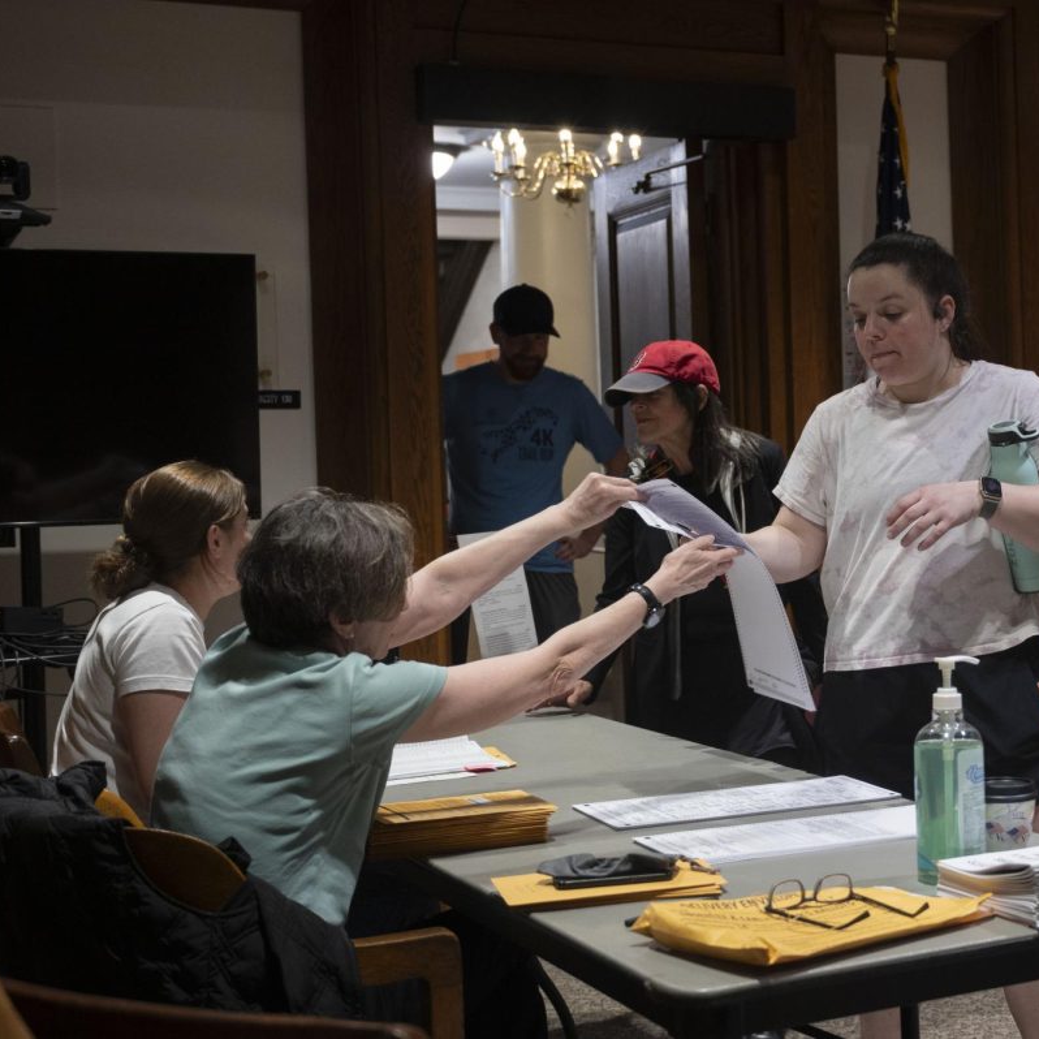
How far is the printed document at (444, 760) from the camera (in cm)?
319.3
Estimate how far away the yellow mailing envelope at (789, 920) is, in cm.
184.4
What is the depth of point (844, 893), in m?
1.947
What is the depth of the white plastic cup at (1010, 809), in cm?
215.2
